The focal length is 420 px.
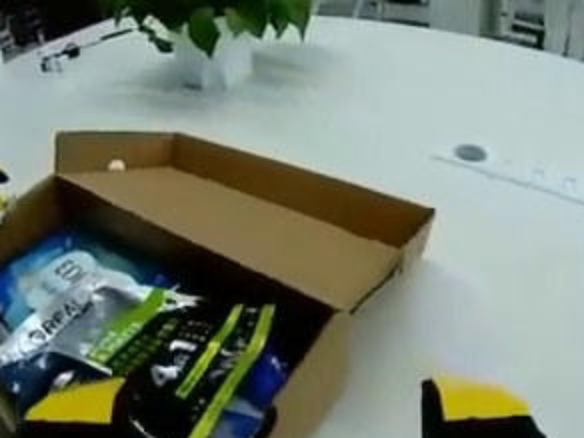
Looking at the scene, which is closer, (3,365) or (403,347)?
(3,365)

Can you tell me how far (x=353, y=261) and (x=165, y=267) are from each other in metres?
0.13

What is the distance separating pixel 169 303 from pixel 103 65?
0.92 m

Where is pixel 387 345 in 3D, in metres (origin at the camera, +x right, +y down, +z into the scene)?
(0.068, 0.090, 0.287)

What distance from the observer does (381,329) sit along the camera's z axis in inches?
11.72

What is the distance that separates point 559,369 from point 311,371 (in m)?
0.20

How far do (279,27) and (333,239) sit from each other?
487mm

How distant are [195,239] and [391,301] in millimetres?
157

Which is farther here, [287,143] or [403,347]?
[287,143]

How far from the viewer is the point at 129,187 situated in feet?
1.15

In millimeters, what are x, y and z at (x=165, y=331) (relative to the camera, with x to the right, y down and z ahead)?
(-74, 67, 235)

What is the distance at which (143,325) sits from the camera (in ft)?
0.79

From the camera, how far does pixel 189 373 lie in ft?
0.67

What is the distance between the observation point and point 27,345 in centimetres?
22.2

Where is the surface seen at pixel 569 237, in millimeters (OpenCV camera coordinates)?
(270, 20, 347)

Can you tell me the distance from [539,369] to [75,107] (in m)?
0.83

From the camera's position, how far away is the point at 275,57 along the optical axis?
2.692ft

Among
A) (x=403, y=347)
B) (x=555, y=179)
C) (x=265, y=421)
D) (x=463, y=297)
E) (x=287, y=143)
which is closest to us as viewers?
(x=265, y=421)

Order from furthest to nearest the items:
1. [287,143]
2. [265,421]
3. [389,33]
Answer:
[389,33]
[287,143]
[265,421]

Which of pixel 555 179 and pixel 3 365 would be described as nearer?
pixel 3 365

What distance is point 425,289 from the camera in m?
0.32

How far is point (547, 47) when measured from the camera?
7.272 feet

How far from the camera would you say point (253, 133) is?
55.8 cm
